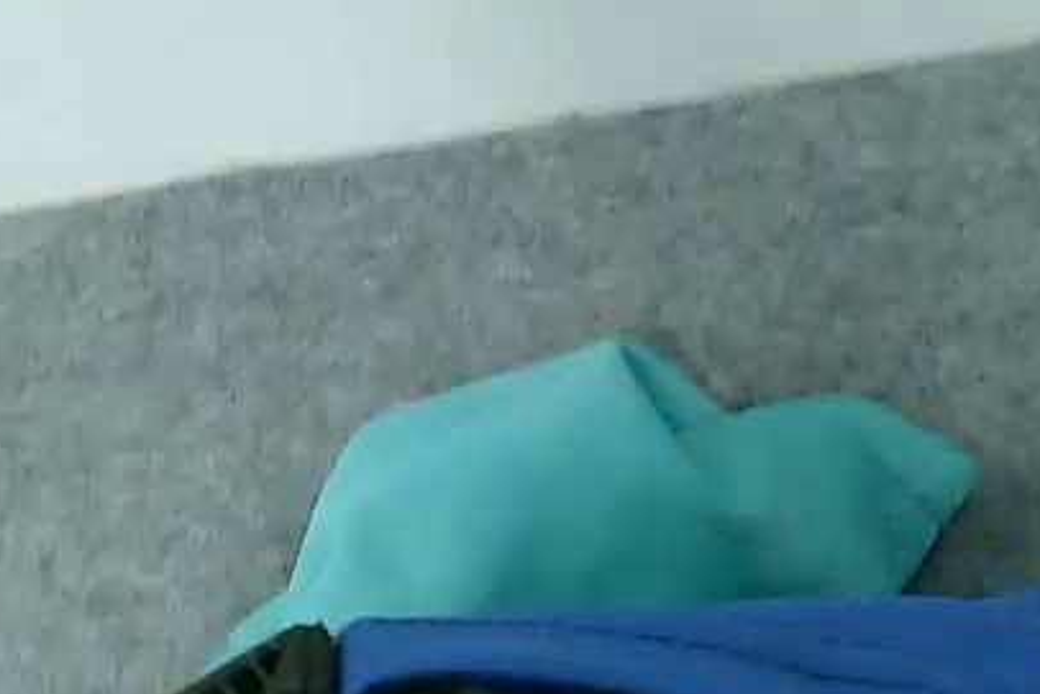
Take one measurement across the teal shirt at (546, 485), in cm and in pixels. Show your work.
Real span ≈ 16.3 cm
Endpoints: (315, 507), (953, 448)
Span in the image = √((953 - 315)² + (507 - 448)²) = 641 px
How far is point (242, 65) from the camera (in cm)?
32.9
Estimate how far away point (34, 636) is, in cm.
32.3
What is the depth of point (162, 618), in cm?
31.9
